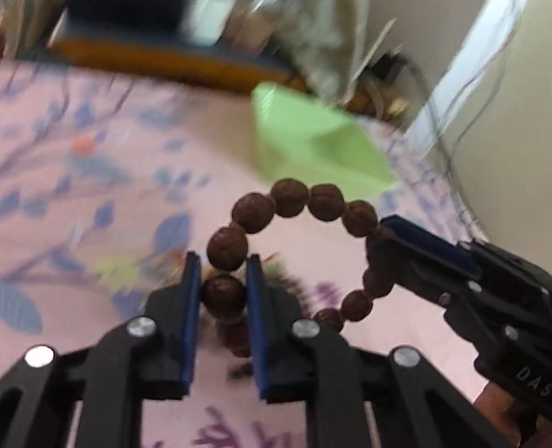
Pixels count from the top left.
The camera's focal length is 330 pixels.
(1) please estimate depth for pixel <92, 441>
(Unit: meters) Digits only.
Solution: 0.042
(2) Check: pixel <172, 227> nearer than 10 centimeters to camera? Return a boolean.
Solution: False
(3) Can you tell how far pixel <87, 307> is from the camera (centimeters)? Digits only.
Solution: 18.0
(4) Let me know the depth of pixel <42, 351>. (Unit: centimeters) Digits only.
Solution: 5.9
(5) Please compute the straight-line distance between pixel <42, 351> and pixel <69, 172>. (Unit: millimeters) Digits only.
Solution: 227
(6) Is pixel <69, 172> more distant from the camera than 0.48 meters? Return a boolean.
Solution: False
